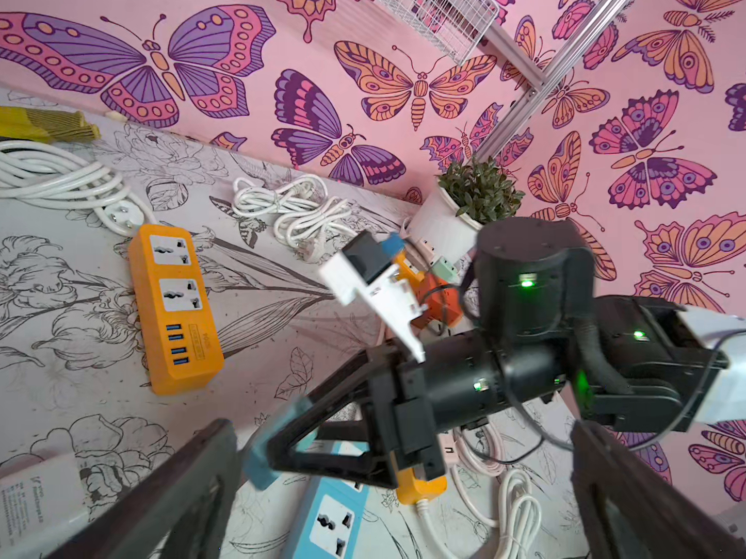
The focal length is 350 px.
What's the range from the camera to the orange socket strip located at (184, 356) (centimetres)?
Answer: 30 centimetres
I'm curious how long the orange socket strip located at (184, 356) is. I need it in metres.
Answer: 0.16 metres
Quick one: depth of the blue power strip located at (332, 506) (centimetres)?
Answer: 30 centimetres
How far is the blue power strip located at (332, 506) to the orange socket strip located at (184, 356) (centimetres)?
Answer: 18 centimetres
